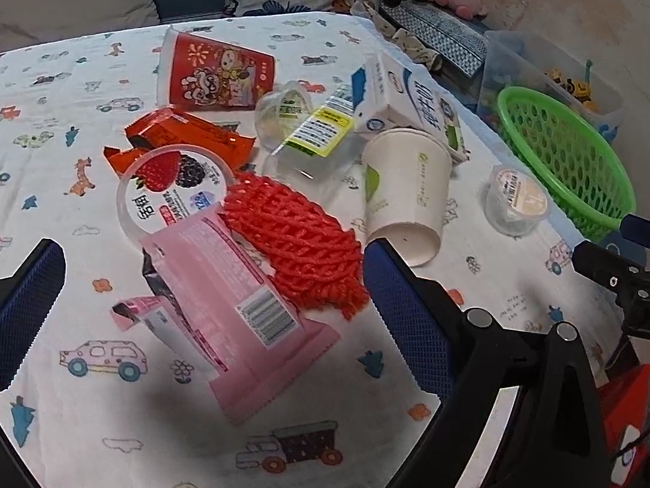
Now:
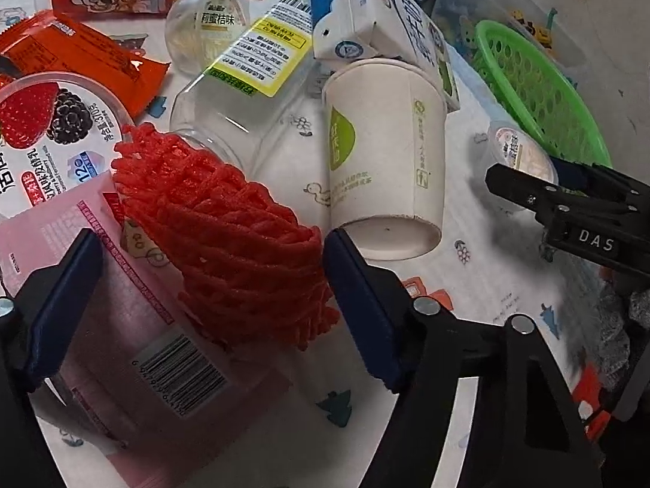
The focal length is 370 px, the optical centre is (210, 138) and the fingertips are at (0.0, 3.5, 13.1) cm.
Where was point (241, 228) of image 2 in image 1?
[304, 224]
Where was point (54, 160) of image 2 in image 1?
[181, 197]
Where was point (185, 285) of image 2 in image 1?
[270, 265]
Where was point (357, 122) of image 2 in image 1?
[381, 170]
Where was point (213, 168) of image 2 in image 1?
[287, 193]
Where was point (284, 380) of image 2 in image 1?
[334, 333]
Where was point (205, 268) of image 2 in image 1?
[283, 248]
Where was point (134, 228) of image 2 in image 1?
[238, 234]
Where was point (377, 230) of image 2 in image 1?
[397, 240]
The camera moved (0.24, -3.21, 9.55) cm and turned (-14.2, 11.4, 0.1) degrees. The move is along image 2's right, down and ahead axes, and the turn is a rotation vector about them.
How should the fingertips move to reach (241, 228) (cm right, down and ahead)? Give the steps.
In image 1: (304, 224)
Lens distortion: small
Corrected for the turn = (304, 224) rotated by (14.2, -11.4, -0.1) degrees = (227, 129)
Parallax in y = 129 − 228 = -99 px
Pixels from centre = 129 − 138 = -9 px
Depth = (focal length × move down − pixels from centre × move ahead) ÷ parallax = (370 × (-3.21) − (-9) × 9.55) ÷ (-99) = (-1187.7 − (-85.95)) ÷ (-99) = -1101.75 ÷ (-99) = 11.1 cm
Right of the camera = (x − centre x) × depth ÷ focal length = (241 − 210) × 11.1 ÷ 370 = 0.9 cm
Down from the camera = (y − centre y) × depth ÷ focal length = (228 − 138) × 11.1 ÷ 370 = 2.7 cm
Offset = (right, down, depth) − fingertips = (0.9, 2.7, 11.1) − (0.0, 3.5, 13.1) = (0.9, -0.8, -2.0) cm
Is that point where the fingertips would close? maybe
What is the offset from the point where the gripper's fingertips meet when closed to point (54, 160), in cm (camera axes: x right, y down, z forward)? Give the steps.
In image 1: (181, 197)
Lens distortion: too large to triangulate
Estimated depth ≈ 15.9 cm
Right of the camera ≈ -7.1 cm
Down from the camera ≈ 1.0 cm
Offset = (right, down, depth) − fingertips = (-7.1, 1.0, 15.9) − (0.0, 3.5, 13.1) = (-7.1, -2.5, 2.8) cm
Is that point where the fingertips would close? no
